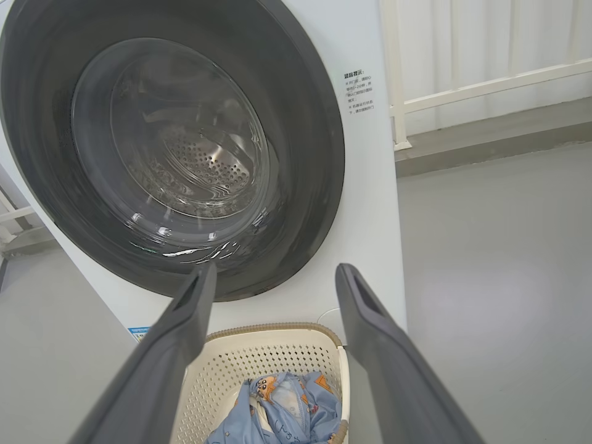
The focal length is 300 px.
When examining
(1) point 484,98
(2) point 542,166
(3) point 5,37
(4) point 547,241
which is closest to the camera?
(3) point 5,37

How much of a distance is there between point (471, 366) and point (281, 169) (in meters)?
0.46

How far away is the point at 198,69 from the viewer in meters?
0.36

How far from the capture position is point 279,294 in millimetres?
538

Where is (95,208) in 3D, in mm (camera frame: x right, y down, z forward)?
(-319, -22, 454)

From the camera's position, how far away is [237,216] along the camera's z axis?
0.49 m

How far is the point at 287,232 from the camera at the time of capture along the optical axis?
0.42 metres

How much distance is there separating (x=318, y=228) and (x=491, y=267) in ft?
1.67

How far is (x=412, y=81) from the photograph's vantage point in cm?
113.2

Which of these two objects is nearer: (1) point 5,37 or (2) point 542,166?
(1) point 5,37

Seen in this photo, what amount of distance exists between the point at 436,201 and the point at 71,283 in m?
1.35

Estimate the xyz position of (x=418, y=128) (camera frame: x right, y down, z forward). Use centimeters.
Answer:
(49.1, -37.7, 128.1)

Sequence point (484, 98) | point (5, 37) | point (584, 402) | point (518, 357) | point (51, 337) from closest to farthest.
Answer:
point (5, 37) < point (584, 402) < point (518, 357) < point (51, 337) < point (484, 98)

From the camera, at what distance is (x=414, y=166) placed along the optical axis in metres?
1.17

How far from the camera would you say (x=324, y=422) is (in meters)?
0.45

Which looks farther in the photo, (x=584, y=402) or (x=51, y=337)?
(x=51, y=337)

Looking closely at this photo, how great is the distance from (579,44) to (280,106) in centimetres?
121.6

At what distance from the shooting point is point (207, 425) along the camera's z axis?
51.5 centimetres

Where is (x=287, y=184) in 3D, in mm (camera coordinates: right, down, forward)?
(-12, -48, 400)

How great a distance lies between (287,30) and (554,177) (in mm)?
1017

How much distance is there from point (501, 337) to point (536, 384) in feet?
0.30

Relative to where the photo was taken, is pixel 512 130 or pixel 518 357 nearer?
pixel 518 357

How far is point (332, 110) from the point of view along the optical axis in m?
0.33
